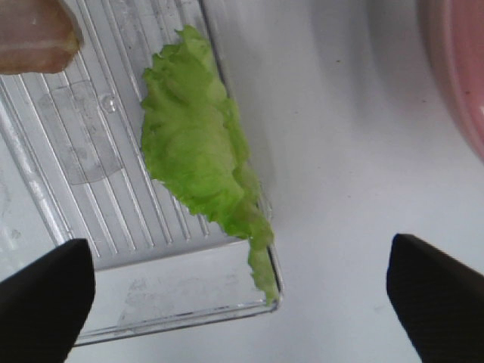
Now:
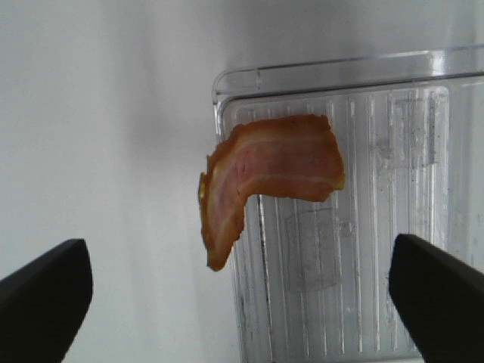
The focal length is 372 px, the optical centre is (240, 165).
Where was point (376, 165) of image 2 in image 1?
[114, 16]
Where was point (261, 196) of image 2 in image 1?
[1, 79]
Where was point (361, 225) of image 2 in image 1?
[124, 95]
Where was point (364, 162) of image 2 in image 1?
[100, 17]
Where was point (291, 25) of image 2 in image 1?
out of view
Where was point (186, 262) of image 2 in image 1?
out of view
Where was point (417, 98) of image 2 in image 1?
out of view
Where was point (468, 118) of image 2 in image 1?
out of view
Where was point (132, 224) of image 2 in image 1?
out of view
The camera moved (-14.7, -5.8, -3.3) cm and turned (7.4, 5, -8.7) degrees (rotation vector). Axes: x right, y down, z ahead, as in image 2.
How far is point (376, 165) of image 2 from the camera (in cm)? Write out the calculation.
Match in image 1: (114, 16)
Lens distortion: small
Without the rotation = (114, 16) rotated by (-7.4, -5, 8.7) degrees = (104, 46)
Parallax in x = 104 - 376 = -272 px
Pixels from centre = 104 - 240 = -136 px
Depth = (focal length * move right - pixels from centre * move ahead) / parallax = (372 * (-14.7) - (-136) * (-3.3)) / (-272) = (-5468.4 - 448.8) / (-272) = -5917.2 / (-272) = 21.8 cm
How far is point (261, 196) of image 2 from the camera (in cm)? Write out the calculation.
Match in image 1: (1, 79)
Lens distortion: small
Without the rotation = (1, 79) rotated by (-7.4, -5, 8.7) degrees = (-27, 86)
Parallax in x = -27 - 261 = -288 px
Pixels from centre = -27 - 240 = -267 px
Depth = (focal length * move right - pixels from centre * move ahead) / parallax = (372 * (-14.7) - (-267) * (-3.3)) / (-288) = (-5468.4 - 881.1) / (-288) = -6349.5 / (-288) = 22.0 cm
